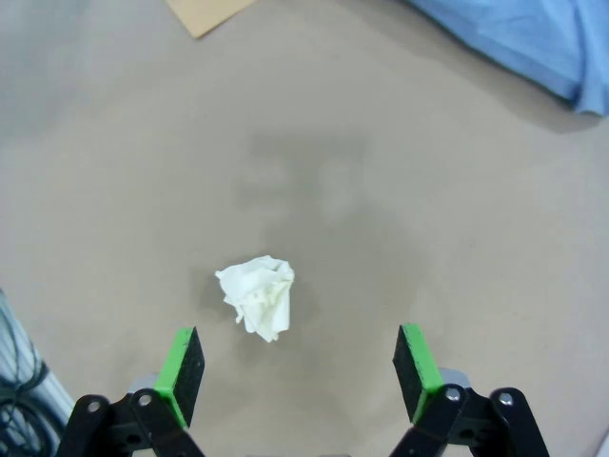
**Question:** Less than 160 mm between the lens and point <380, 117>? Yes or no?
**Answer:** No

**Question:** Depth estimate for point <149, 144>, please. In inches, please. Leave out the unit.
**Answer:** 9.1

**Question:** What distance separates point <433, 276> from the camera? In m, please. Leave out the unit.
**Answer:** 0.236

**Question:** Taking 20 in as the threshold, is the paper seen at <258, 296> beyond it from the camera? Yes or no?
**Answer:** No

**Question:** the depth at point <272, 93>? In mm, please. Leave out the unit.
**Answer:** 227

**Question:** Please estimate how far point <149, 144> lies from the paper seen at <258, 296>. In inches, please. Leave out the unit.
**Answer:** 5.4

